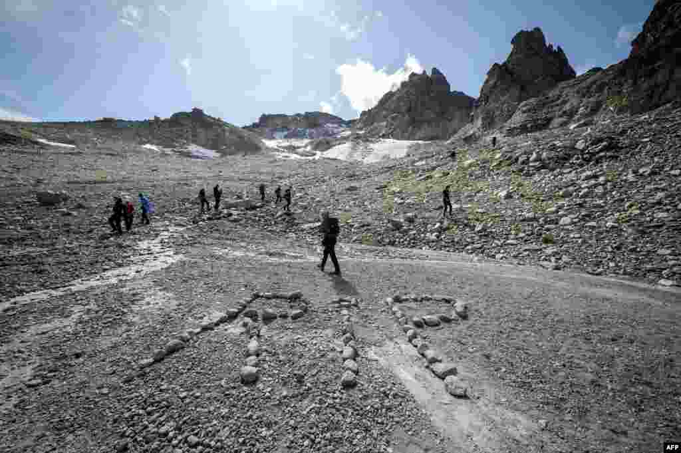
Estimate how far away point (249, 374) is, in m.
4.797
